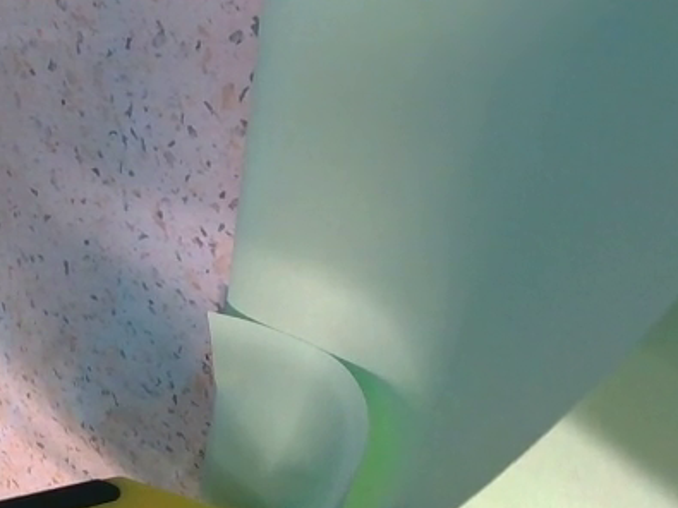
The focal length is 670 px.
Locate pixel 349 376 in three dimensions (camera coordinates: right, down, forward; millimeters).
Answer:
(2, 24, 128)

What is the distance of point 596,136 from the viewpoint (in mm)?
90

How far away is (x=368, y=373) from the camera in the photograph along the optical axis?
0.125 m

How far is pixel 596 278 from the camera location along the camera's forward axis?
9.5cm

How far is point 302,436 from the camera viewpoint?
0.141 meters

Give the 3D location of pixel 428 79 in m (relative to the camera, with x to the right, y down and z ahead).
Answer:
(0.013, -0.026, 0.103)

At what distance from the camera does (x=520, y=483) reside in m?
0.109

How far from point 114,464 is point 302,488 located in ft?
0.275

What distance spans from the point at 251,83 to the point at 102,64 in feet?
0.145

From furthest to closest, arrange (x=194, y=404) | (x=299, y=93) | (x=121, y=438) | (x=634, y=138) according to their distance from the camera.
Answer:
1. (x=121, y=438)
2. (x=194, y=404)
3. (x=299, y=93)
4. (x=634, y=138)

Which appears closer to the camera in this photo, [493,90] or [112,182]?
[493,90]

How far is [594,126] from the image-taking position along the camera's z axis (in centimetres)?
9.0

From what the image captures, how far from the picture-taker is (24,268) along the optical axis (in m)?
0.197

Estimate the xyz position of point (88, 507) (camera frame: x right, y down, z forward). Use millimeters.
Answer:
(-55, 56, 143)

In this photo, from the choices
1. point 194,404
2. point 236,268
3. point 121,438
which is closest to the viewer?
point 236,268

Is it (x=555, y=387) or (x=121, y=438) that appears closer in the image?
(x=555, y=387)

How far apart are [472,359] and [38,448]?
0.182 metres

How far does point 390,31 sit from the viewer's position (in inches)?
4.13

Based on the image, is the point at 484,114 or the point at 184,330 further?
the point at 184,330

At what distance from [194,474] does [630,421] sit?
0.387 ft

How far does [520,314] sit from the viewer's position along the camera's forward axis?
0.340 ft

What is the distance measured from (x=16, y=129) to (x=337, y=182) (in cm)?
10.6

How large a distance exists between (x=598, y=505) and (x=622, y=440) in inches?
0.51
